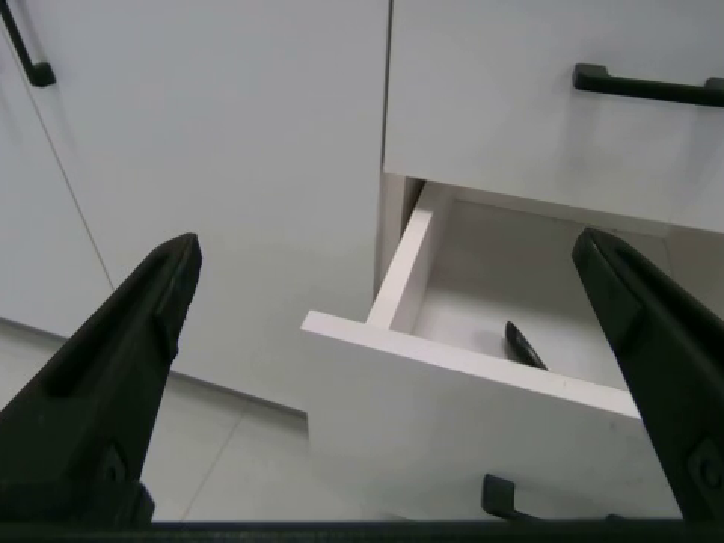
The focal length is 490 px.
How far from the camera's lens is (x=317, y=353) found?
31.3 cm

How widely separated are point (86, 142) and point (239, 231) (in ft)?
0.61

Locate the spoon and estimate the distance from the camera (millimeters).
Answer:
[524, 346], 500 millimeters

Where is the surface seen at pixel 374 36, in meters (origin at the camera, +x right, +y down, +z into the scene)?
(0.009, -0.179, 0.380)

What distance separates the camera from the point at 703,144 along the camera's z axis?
1.190 feet

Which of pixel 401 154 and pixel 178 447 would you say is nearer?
pixel 401 154

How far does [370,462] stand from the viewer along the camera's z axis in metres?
0.39

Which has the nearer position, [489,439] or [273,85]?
[489,439]

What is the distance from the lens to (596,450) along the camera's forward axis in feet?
0.99

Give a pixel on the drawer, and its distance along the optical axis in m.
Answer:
(462, 362), 0.294 m

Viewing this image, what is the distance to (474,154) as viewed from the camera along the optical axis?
0.41 m

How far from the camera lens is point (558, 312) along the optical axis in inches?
22.05

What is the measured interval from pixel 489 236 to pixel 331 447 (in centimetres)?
36.3

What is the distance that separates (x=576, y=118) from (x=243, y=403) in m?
0.62

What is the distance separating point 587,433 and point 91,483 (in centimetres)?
29.2

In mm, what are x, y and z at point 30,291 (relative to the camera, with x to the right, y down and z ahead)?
(-500, 31, 735)

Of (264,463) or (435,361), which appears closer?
(435,361)

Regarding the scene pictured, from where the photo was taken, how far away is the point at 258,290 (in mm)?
585

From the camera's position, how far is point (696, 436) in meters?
0.09
